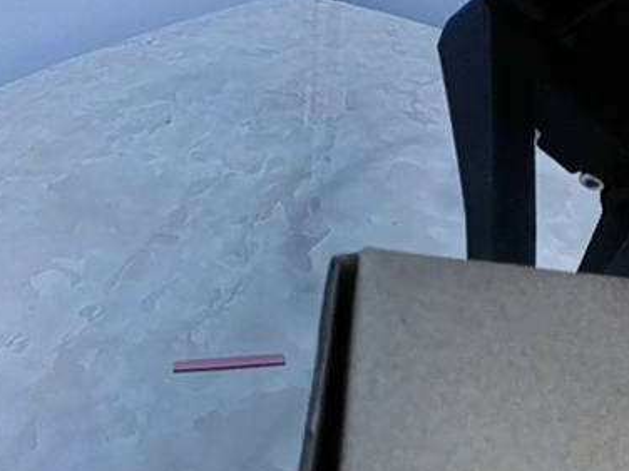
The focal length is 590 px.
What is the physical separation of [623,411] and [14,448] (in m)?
0.157

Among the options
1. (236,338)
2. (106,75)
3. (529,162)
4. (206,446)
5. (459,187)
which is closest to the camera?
(529,162)

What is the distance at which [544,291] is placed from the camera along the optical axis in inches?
2.82

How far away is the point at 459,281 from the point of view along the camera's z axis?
0.073 meters

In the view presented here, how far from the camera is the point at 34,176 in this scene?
262mm

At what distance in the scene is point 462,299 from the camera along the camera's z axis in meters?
0.071

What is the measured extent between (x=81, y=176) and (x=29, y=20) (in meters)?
0.184

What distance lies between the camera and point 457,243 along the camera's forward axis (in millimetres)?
239

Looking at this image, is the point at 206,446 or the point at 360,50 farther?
the point at 360,50

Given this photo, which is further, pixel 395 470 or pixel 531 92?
pixel 531 92

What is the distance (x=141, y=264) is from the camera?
21.7 cm

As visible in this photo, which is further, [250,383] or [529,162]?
[250,383]

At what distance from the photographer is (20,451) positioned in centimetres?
14.8

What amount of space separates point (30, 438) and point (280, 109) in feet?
0.750

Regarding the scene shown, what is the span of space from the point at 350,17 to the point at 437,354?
46.8 centimetres

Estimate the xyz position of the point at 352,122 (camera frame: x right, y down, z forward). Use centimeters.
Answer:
(2.0, -6.2, 32.0)

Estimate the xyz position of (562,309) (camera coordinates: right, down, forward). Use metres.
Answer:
(0.031, 0.009, 0.070)

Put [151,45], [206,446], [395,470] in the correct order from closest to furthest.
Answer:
[395,470], [206,446], [151,45]

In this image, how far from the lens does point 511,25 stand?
10.9cm

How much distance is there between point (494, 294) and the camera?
0.234 feet

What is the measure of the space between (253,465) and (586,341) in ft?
0.368

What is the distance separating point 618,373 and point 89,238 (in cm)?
20.9

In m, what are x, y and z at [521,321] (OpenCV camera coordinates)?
(0.025, 0.010, 0.068)
